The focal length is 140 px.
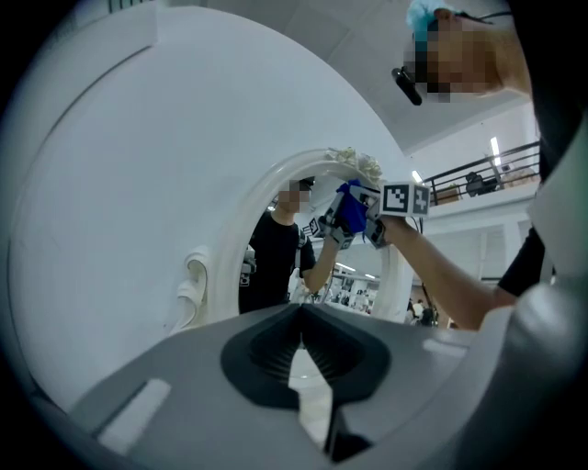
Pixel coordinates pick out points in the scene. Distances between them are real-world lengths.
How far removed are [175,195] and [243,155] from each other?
14.9cm

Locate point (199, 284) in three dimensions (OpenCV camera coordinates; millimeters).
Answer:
(-158, 79, 188)

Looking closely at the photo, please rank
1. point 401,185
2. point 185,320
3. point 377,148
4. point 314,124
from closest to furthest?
point 185,320
point 401,185
point 314,124
point 377,148

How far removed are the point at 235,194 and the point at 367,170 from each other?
37.3cm

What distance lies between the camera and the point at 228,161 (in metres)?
0.231

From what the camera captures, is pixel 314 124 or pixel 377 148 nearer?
pixel 314 124

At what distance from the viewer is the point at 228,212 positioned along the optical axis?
22.6 centimetres

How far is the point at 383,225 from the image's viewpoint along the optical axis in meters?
0.287

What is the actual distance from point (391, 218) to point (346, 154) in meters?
0.214

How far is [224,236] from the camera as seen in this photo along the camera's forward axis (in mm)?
214

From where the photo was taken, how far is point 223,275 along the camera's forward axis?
199 millimetres

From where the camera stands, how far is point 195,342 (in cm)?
4.6

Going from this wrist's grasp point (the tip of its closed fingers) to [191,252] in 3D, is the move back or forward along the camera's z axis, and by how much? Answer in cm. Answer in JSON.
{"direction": "forward", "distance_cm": 8.2}

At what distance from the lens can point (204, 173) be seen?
21.2cm

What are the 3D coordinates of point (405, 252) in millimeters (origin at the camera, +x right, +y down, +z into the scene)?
(230, 38, 254)

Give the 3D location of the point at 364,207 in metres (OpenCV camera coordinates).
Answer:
(0.175, -0.075, 0.346)

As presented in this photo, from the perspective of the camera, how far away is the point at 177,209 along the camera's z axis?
193 millimetres

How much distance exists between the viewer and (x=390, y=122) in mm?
2816

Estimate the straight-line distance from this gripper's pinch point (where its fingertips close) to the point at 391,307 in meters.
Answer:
0.456

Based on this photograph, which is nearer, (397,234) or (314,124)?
(397,234)

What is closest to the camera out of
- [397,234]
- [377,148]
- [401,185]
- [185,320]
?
[185,320]

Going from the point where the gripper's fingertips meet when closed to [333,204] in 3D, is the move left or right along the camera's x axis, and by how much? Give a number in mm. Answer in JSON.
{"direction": "right", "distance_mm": 102}

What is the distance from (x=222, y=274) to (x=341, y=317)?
7.48 inches

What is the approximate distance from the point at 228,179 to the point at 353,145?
420 millimetres

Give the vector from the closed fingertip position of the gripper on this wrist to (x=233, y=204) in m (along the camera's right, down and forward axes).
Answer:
(-0.123, -0.109, 0.121)

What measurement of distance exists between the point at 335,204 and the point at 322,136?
0.671ft

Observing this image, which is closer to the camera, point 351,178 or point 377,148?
point 351,178
